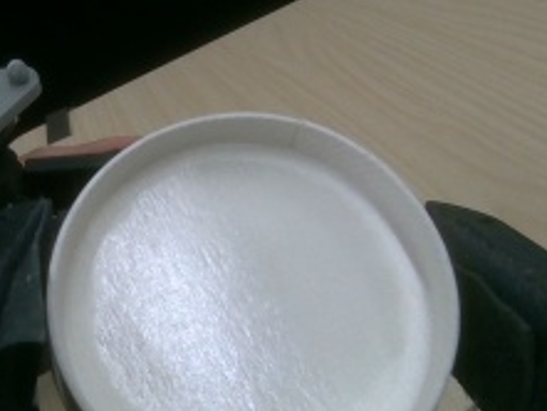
Camera-to-spot at pixel x=159, y=243 range?
Roughly 3.2 inches.
Tell me the distance from the camera to the spot at pixel x=8, y=288.
Roughly 2.8 inches.
depth from camera for the spot at pixel x=196, y=290
Roughly 3.1 inches.
Which of the spot at pixel x=399, y=82 and the spot at pixel x=246, y=142 is at the front, depth-wise?
The spot at pixel x=246, y=142.
camera to the spot at pixel x=181, y=162 distance pls
Roughly 3.5 inches.
What's the camera depth reading for the spot at pixel x=335, y=310?
Roughly 3.2 inches.
